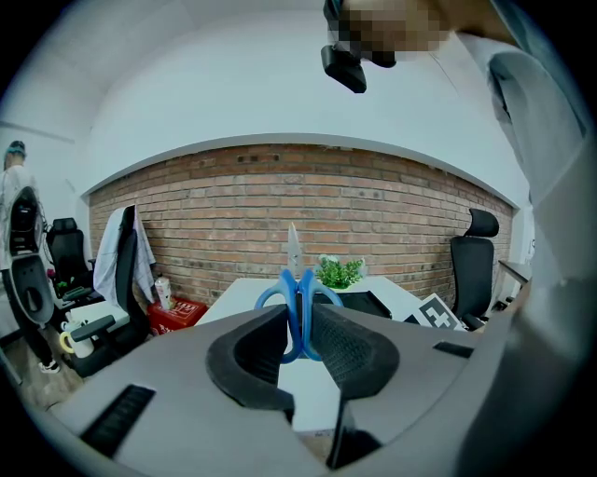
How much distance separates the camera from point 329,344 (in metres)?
0.075

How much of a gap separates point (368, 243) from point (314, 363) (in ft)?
2.121

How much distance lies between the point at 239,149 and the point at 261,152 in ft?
0.443

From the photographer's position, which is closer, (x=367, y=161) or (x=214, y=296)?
(x=367, y=161)

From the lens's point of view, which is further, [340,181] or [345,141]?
[340,181]

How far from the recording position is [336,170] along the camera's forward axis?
2.278 ft

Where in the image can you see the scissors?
(296, 307)

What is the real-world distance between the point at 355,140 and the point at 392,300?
28.53 inches

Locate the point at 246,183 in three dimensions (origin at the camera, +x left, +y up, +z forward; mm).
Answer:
(280, 278, 701)

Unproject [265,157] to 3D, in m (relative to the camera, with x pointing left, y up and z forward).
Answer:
(0.181, 0.419, 0.686)

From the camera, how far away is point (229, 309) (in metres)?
0.427

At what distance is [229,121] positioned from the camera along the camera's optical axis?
0.524 m

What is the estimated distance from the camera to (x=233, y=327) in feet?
0.210

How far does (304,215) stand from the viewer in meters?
0.718

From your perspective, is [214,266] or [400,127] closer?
[400,127]

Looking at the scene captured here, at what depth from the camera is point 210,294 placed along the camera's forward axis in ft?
2.540

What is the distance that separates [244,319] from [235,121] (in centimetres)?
79.3

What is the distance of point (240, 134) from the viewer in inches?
21.09
